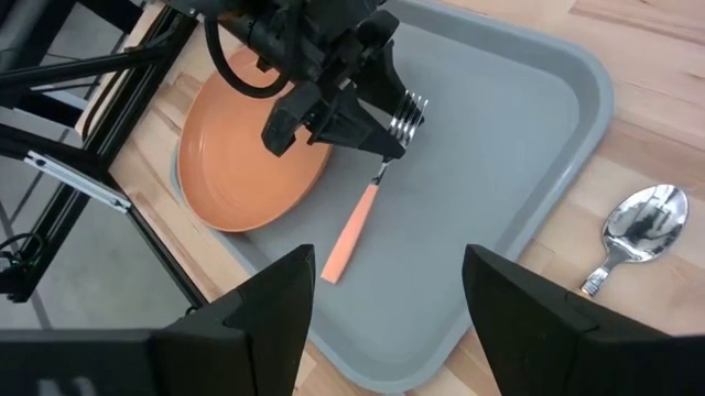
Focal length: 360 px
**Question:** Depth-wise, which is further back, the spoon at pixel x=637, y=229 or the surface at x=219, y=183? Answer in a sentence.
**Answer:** Of the spoon at pixel x=637, y=229 and the surface at x=219, y=183, the more distant from the viewpoint is the surface at x=219, y=183.

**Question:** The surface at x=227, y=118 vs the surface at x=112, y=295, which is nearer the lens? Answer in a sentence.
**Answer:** Out of the surface at x=227, y=118 and the surface at x=112, y=295, closest to the camera is the surface at x=227, y=118.

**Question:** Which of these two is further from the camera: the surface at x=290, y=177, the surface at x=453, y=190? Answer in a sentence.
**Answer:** From the camera's viewpoint, the farther of the surface at x=290, y=177 and the surface at x=453, y=190 is the surface at x=290, y=177.

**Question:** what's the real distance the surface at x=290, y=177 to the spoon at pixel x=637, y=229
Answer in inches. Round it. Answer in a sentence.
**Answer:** The actual distance between the surface at x=290, y=177 and the spoon at pixel x=637, y=229 is close to 13 inches.

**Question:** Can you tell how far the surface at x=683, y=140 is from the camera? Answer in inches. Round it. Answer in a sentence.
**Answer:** From where the picture was taken, the surface at x=683, y=140 is about 11 inches away.

